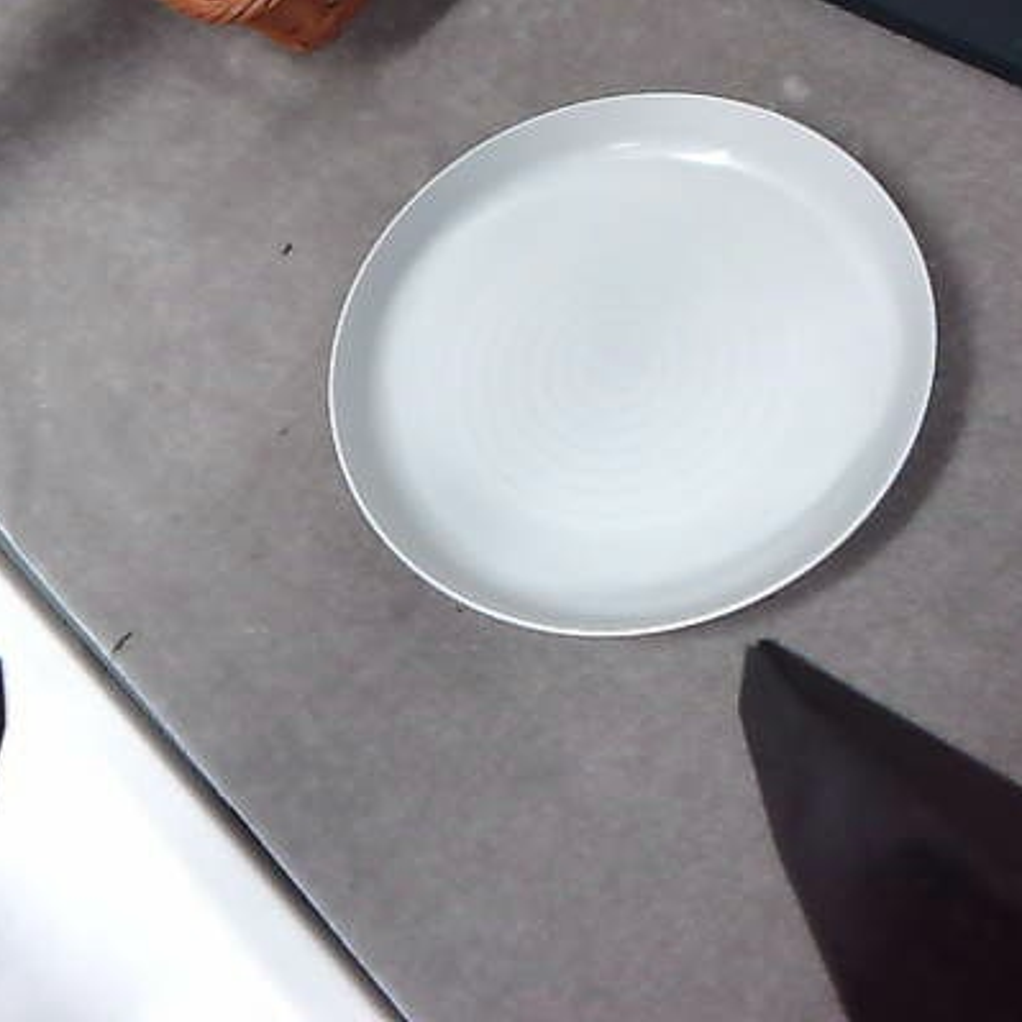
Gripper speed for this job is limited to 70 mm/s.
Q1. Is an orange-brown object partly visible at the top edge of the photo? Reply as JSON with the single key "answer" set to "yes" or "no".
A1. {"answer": "yes"}

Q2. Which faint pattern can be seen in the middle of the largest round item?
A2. It has faint concentric rings.

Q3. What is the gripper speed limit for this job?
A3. The gripper speed limit is 70 mm/s.

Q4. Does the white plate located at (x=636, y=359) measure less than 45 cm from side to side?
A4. Yes.

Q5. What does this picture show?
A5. An empty white plate sits on a mottled grey surface, with a dark pointed gripper finger reaching in from the lower right.

